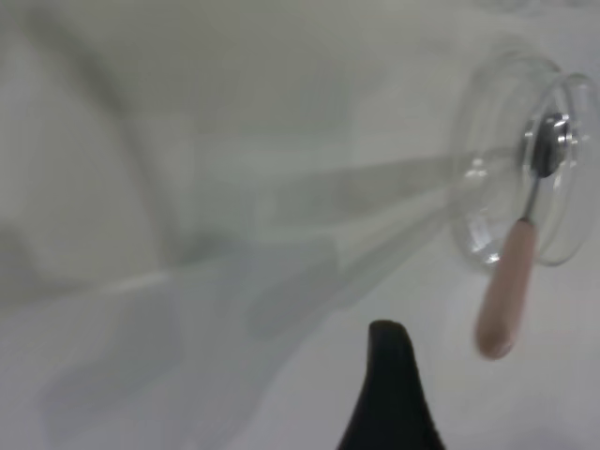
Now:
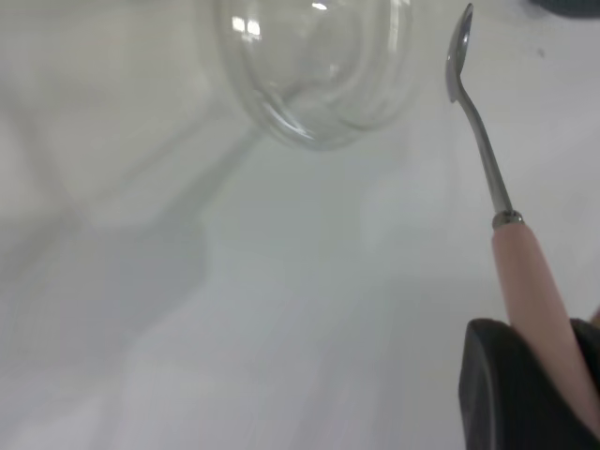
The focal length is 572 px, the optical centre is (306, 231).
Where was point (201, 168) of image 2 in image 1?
[419, 255]
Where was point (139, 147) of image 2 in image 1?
[385, 229]
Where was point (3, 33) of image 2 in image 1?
[329, 122]
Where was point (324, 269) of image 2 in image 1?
[483, 370]
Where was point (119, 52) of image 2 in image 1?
[391, 149]
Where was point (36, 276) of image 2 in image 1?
[301, 325]
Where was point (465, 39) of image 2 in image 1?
out of view
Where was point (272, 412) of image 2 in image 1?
out of view
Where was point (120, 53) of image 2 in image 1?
[391, 151]
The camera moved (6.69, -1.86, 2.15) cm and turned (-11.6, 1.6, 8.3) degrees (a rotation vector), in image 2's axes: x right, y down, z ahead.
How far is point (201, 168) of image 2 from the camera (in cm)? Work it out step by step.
In image 1: (419, 255)
Lens distortion: small
Corrected for the turn = (419, 255) rotated by (11.6, -1.6, -8.3) degrees = (398, 123)
Shift in x = 398 - 201 = 197 px
Pixels from centre = 398 - 306 = 92 px
Depth = (focal length × move right - pixels from centre × move ahead) / shift = (572 × 6.69 - 92 × 2.15) / 197 = (3826.68 - 197.8) / 197 = 3628.88 / 197 = 18.4 cm
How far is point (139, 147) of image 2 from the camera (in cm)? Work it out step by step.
In image 1: (385, 229)
Lens distortion: small
Corrected for the turn = (385, 229) rotated by (11.6, -1.6, -8.3) degrees = (361, 102)
Shift in x = 361 - 139 = 222 px
Pixels from centre = 361 - 306 = 55 px
Depth = (focal length × move right - pixels from centre × move ahead) / shift = (572 × 6.69 - 55 × 2.15) / 222 = (3826.68 - 118.25) / 222 = 3708.43 / 222 = 16.7 cm
